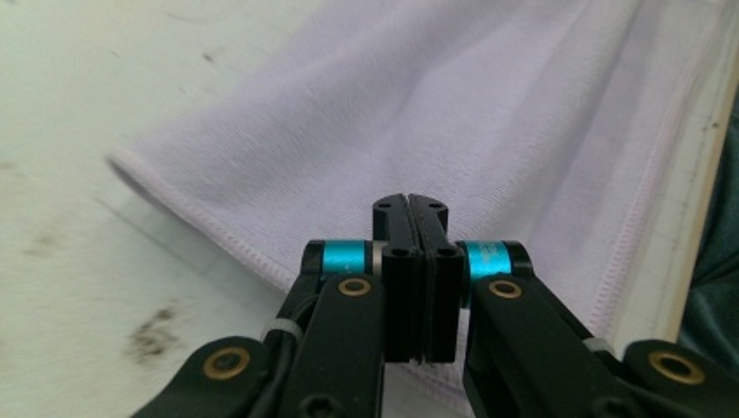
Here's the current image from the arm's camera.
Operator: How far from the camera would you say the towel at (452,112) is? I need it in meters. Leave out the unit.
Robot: 0.197
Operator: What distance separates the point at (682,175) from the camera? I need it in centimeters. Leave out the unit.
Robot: 17.9
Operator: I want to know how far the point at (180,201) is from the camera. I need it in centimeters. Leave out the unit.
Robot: 14.5
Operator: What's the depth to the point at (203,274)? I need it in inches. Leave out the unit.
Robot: 6.3
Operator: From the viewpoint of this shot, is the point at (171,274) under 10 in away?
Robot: Yes.
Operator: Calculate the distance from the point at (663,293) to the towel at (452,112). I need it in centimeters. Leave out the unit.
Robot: 12.3
